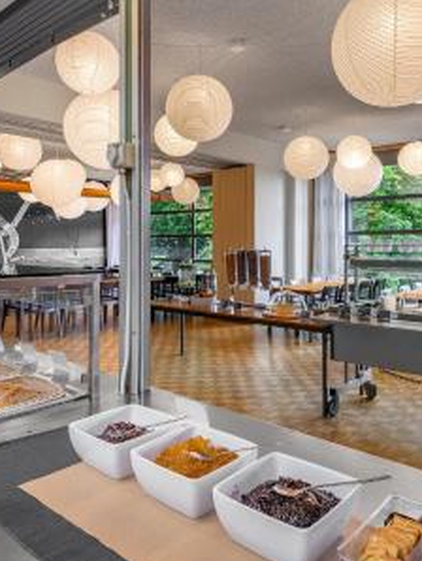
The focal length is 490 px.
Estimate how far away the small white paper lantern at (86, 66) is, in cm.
224.6
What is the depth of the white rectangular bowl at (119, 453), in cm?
95.4
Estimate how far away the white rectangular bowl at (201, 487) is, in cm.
79.0
